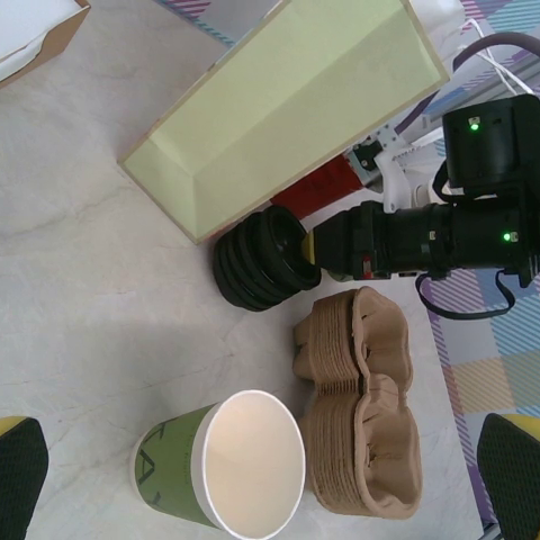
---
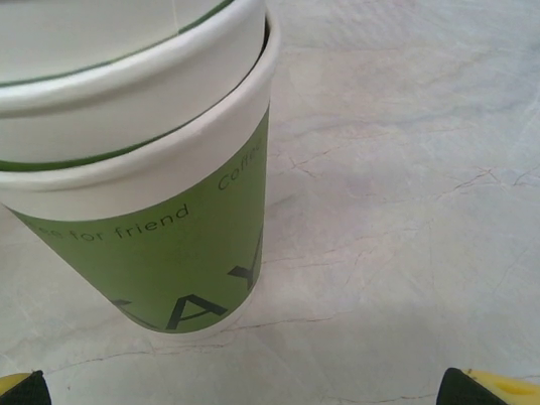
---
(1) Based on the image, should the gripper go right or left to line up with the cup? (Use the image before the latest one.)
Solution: left
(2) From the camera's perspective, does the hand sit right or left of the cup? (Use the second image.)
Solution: right
